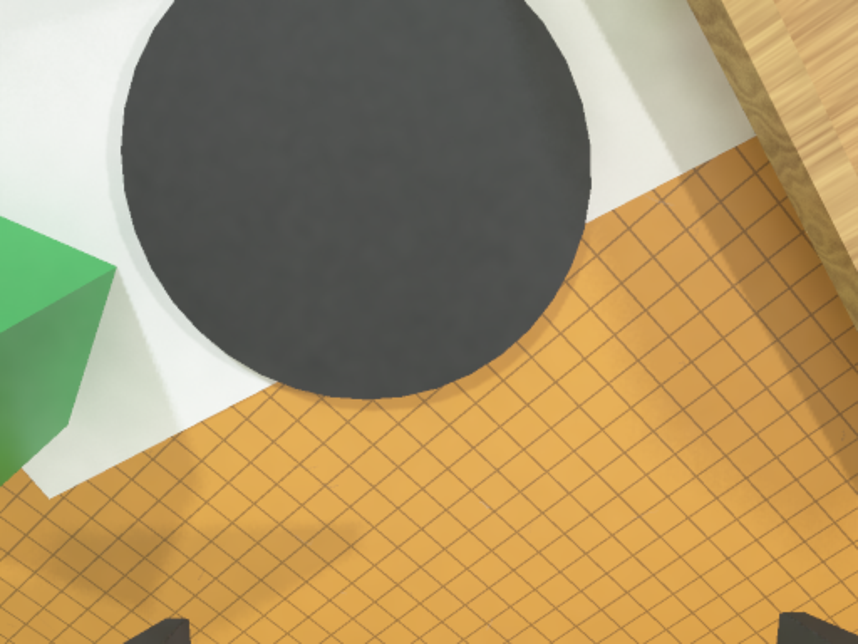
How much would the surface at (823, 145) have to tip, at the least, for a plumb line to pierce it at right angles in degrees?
around 0°
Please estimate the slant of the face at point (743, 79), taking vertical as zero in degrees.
around 0°
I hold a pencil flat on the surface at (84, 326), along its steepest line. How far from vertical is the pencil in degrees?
around 0°
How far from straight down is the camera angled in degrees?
around 21°
